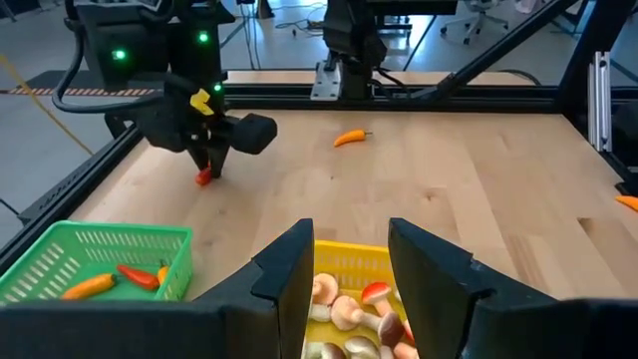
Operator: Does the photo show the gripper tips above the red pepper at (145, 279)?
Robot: yes
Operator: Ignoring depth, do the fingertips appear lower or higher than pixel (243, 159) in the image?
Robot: lower
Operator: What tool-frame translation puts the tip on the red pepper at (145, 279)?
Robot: left: 18.7 centimetres, down: 14.4 centimetres and forward: 17.0 centimetres
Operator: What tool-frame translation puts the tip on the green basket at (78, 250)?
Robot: left: 26.9 centimetres, down: 12.9 centimetres and forward: 19.7 centimetres
